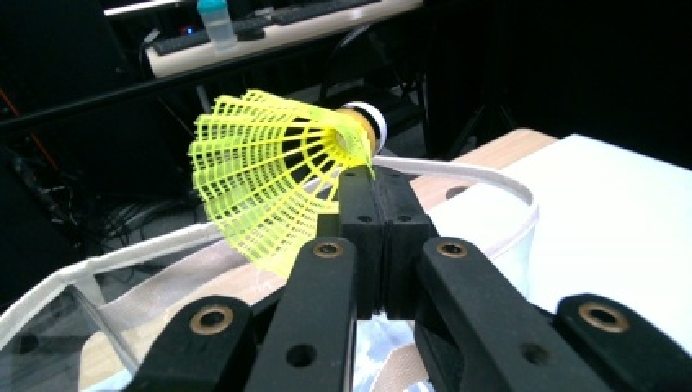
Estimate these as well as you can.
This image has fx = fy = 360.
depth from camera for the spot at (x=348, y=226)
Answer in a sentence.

The distance from the camera to the spot at (x=348, y=226) is 85 millimeters.

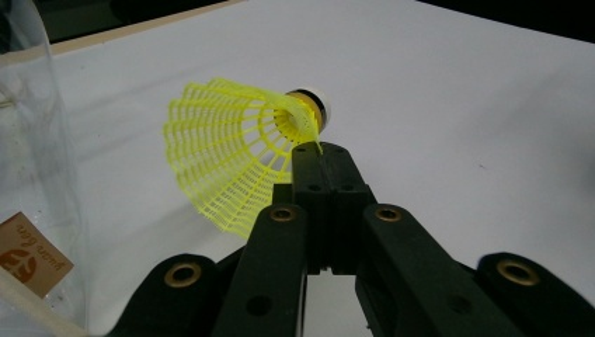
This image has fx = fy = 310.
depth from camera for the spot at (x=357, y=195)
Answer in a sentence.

The distance from the camera to the spot at (x=357, y=195) is 83 millimeters.

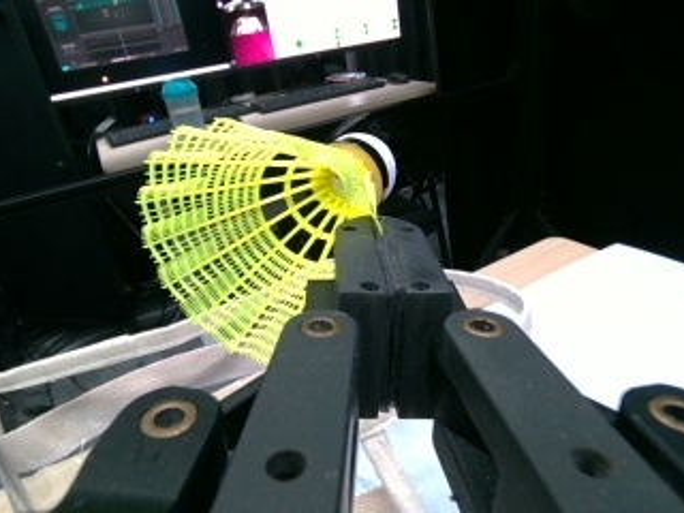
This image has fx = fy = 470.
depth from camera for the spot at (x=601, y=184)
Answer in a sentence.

The distance from the camera to the spot at (x=601, y=184) is 1254 millimeters.

